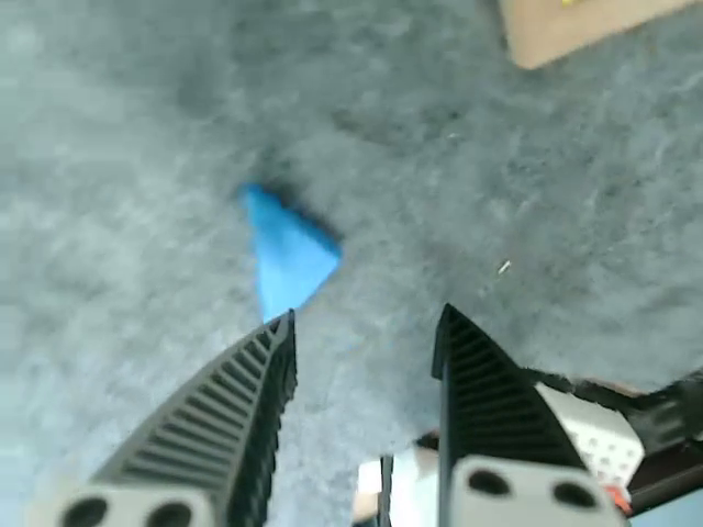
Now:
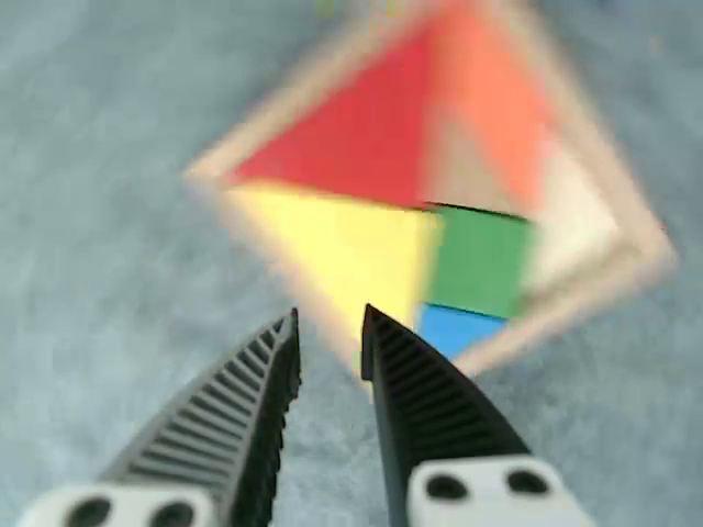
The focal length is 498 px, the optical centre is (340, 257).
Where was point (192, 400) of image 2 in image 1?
on the gripper
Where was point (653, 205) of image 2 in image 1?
out of view
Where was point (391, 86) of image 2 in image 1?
out of view
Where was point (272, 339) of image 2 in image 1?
on the gripper
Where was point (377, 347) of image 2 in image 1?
on the gripper
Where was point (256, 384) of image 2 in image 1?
on the gripper
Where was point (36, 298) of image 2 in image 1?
out of view
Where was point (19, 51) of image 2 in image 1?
out of view
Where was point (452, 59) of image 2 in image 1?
out of view
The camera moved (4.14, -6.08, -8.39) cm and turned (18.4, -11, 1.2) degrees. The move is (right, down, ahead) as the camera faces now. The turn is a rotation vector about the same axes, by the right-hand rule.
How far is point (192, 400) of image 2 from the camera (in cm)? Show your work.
Match in image 1: it moves with the camera, so can't triangulate
Estimated depth ≈ 9.4 cm
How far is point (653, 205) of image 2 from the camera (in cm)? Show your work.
Match in image 1: out of view, so can't triangulate
Estimated depth ≈ 16.5 cm
